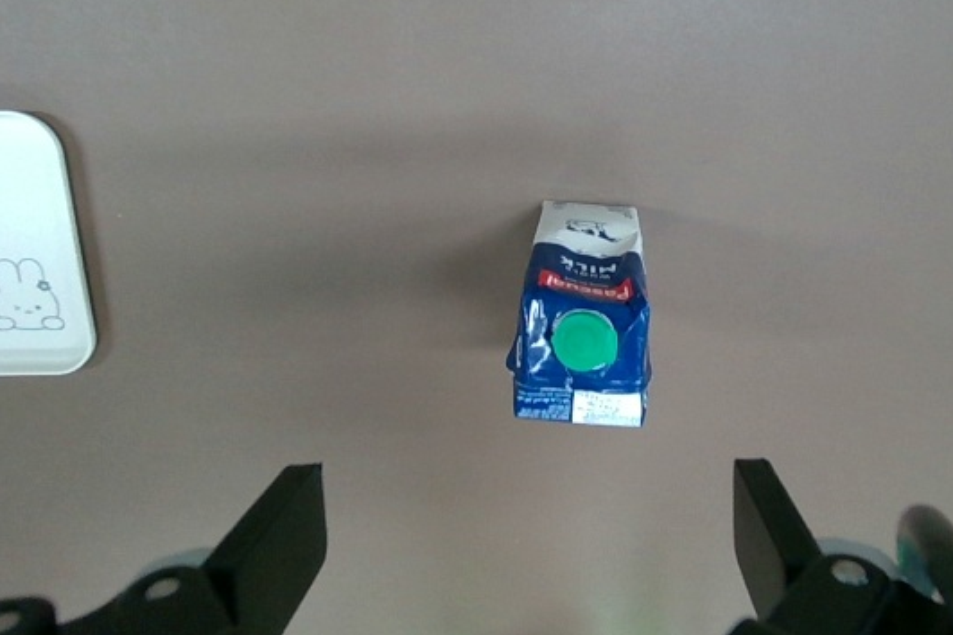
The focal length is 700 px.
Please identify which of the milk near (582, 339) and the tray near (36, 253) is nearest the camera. milk
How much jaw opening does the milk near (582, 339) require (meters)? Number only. 0.071
